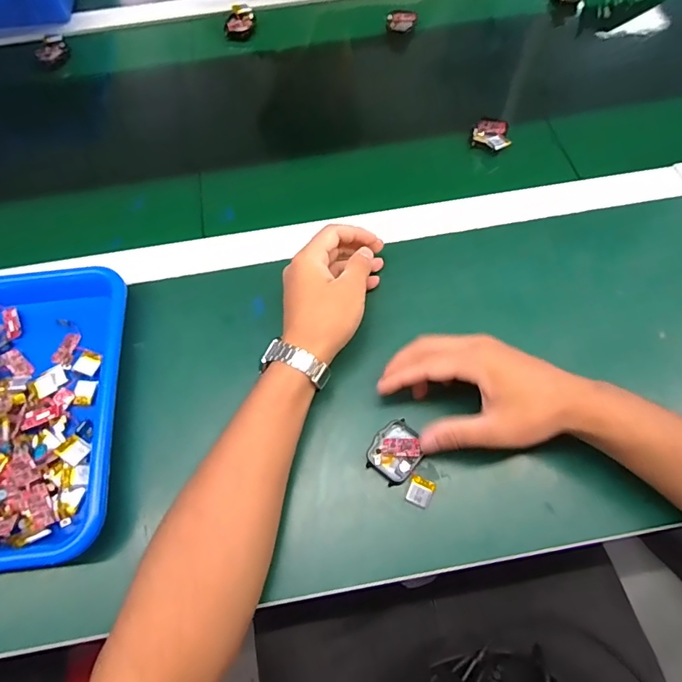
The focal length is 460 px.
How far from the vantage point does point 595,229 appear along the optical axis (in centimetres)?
44.2

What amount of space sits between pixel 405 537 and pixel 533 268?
10.76 inches

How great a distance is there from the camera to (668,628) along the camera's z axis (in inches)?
36.47

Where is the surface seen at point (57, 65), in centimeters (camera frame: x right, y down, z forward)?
(-36.8, -35.7, 59.4)

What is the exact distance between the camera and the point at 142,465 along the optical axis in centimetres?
39.4

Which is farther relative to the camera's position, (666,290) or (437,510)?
(666,290)

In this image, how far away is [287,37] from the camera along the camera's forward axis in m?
0.667

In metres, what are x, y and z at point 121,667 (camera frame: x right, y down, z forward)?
(-0.124, 0.183, 0.258)

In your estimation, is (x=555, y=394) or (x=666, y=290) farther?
(x=666, y=290)

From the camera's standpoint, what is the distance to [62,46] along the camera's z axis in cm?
60.0

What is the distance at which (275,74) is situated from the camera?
3.454 feet

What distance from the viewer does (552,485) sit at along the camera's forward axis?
36.3 centimetres

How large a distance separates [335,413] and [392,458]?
2.40 inches

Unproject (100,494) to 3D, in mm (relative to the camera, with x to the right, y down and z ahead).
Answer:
(-179, 114, 341)

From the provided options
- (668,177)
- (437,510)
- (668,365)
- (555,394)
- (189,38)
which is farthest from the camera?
(189,38)

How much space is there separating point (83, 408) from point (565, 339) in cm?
42.4

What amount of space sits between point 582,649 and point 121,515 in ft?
1.570

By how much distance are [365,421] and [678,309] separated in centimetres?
29.8

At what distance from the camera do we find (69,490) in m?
0.353

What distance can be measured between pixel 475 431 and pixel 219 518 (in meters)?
0.185

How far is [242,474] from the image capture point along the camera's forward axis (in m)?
0.317

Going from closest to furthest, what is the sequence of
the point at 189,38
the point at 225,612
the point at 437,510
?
the point at 225,612
the point at 437,510
the point at 189,38

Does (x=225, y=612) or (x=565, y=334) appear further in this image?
(x=565, y=334)
